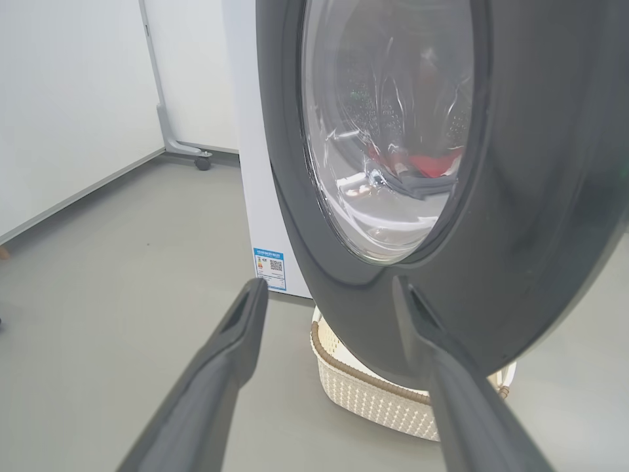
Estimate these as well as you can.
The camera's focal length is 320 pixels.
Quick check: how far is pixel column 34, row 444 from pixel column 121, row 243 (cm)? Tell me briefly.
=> Straight-line distance, pixel column 34, row 444 to pixel column 121, row 243: 53.3 centimeters.
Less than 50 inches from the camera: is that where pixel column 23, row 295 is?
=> Yes.
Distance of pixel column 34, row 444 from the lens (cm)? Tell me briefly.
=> Pixel column 34, row 444 appears at a camera distance of 45.6 centimeters.
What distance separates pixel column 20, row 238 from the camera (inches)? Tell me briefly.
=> Pixel column 20, row 238 has a depth from the camera of 35.3 inches.
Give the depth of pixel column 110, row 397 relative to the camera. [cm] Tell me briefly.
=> From where the picture was taken, pixel column 110, row 397 is about 52.6 centimeters away.
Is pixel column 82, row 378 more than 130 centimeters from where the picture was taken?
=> No.
